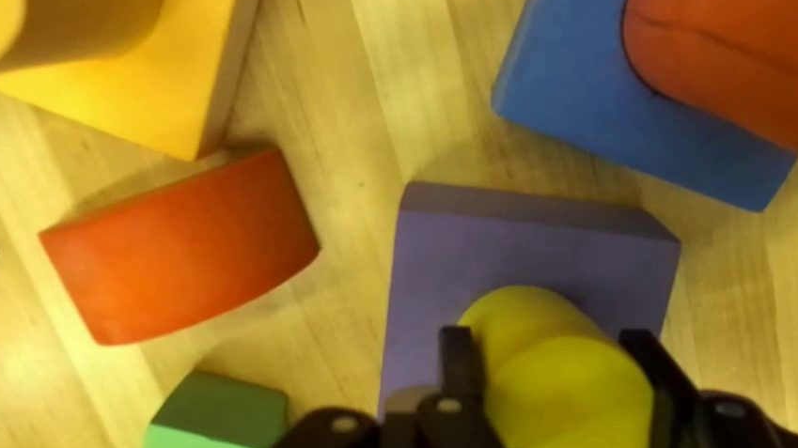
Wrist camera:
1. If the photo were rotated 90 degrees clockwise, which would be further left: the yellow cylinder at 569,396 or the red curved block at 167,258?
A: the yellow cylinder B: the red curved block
A: the yellow cylinder
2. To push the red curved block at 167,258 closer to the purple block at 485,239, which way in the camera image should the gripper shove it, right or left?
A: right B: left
A: right
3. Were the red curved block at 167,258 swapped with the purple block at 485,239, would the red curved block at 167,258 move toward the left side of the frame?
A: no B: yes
A: no
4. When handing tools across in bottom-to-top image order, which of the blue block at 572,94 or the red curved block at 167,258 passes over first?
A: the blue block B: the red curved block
B: the red curved block
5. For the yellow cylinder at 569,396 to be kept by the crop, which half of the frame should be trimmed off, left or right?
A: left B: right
A: left
